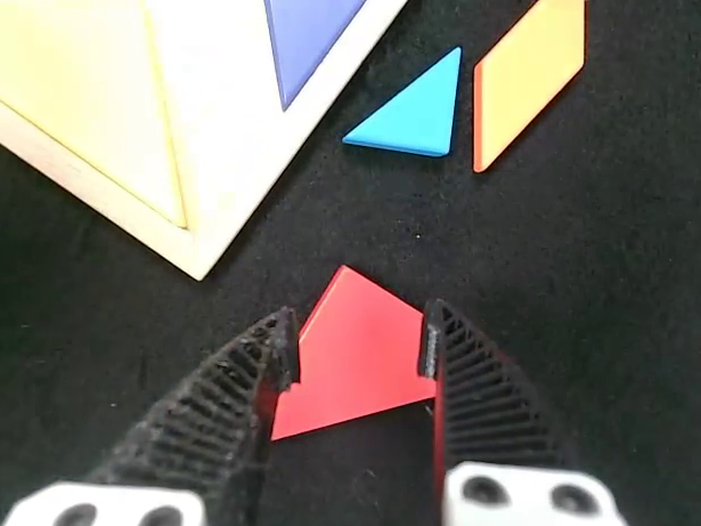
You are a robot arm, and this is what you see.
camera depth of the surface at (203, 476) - 0.083 meters
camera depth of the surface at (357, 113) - 0.169 meters
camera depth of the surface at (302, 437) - 0.175 meters
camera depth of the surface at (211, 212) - 0.164 meters
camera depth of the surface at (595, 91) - 0.180 meters
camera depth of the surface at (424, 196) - 0.175 meters
